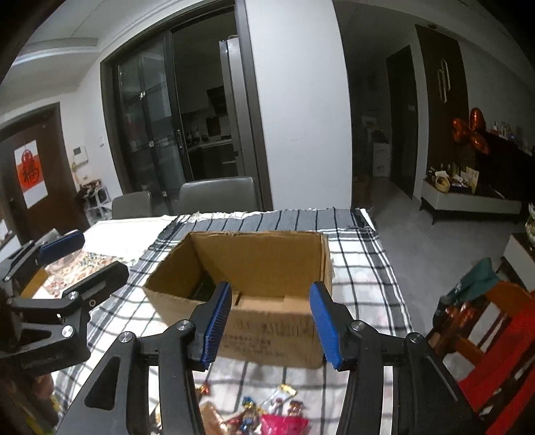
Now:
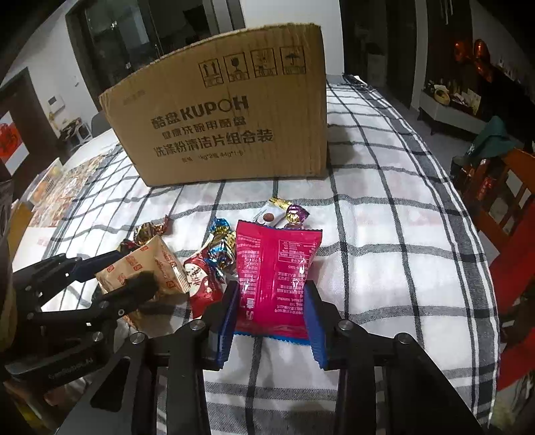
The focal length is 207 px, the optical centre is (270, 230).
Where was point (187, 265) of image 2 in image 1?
[227, 424]
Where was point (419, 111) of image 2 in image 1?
[421, 201]
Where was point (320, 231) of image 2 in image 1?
[308, 420]
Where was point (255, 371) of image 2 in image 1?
out of view
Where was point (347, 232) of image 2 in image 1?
[327, 409]
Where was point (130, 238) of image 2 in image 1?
hidden
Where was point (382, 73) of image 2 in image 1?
[387, 163]
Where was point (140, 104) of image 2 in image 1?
[185, 316]
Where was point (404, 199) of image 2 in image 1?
hidden
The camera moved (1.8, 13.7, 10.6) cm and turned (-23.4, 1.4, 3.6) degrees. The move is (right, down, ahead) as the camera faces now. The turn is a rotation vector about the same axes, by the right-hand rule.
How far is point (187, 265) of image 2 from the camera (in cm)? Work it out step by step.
Same point in image 1: (227, 424)
Lens distortion: too large to triangulate
Depth by eye ~ 14.9 cm
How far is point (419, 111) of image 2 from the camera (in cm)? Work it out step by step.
Same point in image 1: (421, 201)
Lens distortion: too large to triangulate
Depth by eye ~ 158.2 cm
